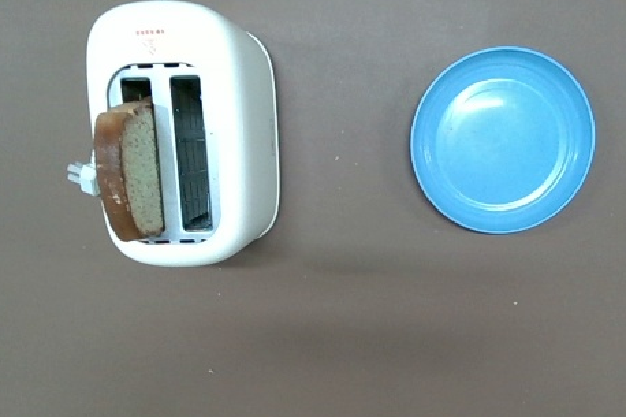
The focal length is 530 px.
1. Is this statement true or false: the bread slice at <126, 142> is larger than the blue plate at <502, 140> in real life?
false
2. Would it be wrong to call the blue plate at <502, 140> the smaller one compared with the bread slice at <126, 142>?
yes
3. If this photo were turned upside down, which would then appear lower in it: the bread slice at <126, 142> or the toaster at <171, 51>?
the toaster
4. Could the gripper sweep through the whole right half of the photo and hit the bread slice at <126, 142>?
no
